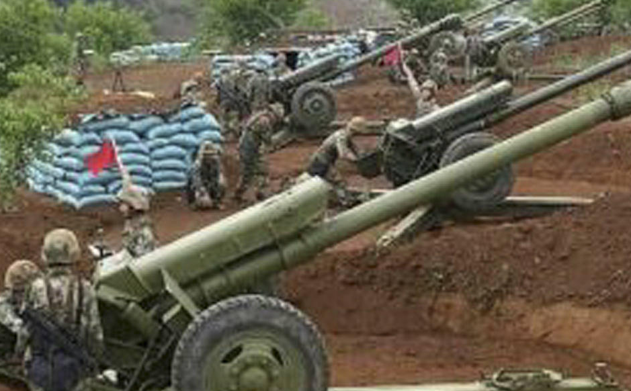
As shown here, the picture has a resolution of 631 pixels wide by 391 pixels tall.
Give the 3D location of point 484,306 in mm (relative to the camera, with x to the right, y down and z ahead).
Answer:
(1242, 820, 9171)

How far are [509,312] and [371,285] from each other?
1251 millimetres

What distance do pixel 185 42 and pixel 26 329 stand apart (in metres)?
50.6

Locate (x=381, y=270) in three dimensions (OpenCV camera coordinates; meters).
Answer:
(0.52, 0.59, 9.83)

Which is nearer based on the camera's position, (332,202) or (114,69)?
(332,202)

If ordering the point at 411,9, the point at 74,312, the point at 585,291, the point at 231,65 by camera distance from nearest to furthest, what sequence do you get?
the point at 74,312 < the point at 585,291 < the point at 231,65 < the point at 411,9

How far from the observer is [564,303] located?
873 cm

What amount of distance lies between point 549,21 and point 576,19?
2.58 ft

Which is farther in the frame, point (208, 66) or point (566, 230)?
point (208, 66)

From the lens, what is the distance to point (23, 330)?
6.40m

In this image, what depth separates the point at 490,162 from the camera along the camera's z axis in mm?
7231

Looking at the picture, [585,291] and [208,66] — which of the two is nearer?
[585,291]

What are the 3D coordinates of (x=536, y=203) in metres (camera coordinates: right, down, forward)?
(2.05, 0.08, 11.54)

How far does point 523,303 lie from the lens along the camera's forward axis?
29.5ft

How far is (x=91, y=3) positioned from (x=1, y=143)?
5308cm

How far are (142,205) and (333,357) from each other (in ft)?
7.75

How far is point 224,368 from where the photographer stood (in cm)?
597

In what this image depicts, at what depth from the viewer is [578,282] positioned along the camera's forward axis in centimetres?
882

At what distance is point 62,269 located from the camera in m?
6.21

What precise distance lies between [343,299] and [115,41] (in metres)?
36.9

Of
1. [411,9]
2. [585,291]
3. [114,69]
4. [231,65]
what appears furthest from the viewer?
[411,9]

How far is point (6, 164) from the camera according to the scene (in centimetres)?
1365

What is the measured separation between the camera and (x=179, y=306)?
241 inches
